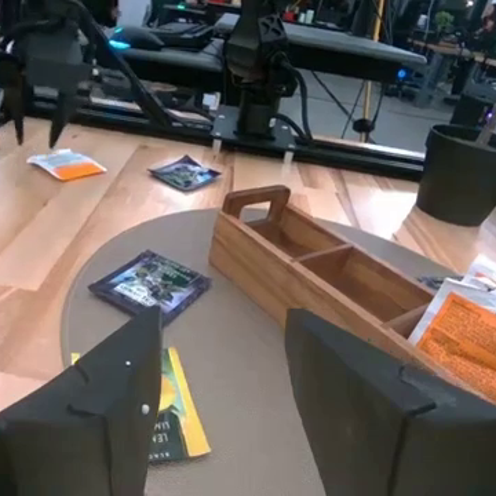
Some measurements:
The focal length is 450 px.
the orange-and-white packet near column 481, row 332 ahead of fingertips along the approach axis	11.9 centimetres
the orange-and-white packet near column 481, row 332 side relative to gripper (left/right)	right
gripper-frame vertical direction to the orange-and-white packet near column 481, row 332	down
